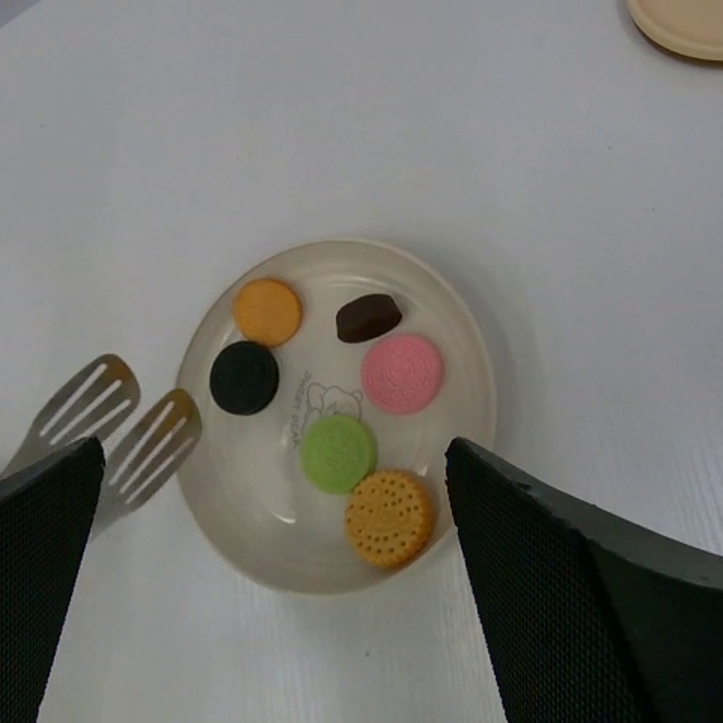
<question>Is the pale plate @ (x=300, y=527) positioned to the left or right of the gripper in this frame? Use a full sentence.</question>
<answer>In the photo, the pale plate @ (x=300, y=527) is found to the right of the gripper.</answer>
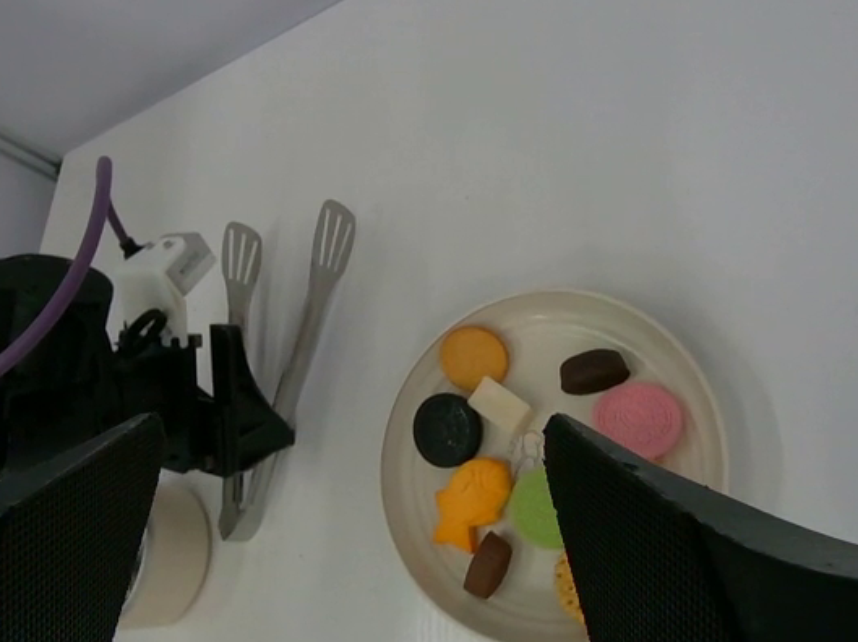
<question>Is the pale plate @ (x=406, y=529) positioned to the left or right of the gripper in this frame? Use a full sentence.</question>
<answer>In the photo, the pale plate @ (x=406, y=529) is found to the right of the gripper.</answer>
